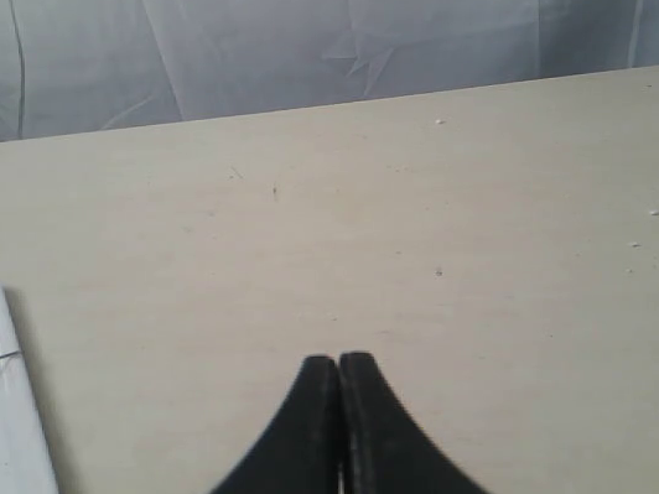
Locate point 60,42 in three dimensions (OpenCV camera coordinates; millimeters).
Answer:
(-380, -289, 867)

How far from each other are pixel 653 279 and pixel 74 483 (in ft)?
1.187

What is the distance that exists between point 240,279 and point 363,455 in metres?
0.377

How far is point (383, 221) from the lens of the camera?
0.491 metres

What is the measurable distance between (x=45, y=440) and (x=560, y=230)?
36.3cm

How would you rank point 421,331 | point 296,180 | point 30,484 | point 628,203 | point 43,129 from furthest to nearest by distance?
1. point 43,129
2. point 296,180
3. point 628,203
4. point 421,331
5. point 30,484

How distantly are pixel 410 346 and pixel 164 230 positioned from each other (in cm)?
25.6

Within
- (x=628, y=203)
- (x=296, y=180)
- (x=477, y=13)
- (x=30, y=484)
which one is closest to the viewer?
(x=30, y=484)

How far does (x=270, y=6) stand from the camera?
78.4 cm

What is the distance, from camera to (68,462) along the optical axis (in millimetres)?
337

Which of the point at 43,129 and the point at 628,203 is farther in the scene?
the point at 43,129

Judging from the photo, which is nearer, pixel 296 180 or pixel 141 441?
pixel 141 441

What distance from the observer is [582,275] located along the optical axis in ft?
1.326

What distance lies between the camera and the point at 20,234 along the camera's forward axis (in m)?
0.554

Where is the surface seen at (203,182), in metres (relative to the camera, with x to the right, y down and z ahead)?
(-0.121, -0.062, 0.590)

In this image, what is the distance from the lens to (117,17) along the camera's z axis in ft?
2.719

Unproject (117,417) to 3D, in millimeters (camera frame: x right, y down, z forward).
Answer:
(-123, 99, 358)

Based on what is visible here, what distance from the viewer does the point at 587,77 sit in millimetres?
667

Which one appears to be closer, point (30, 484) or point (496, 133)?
point (30, 484)

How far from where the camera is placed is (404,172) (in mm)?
550

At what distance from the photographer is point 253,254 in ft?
1.566

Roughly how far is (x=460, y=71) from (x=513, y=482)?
2.037 ft

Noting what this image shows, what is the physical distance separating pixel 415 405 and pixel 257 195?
11.01 inches
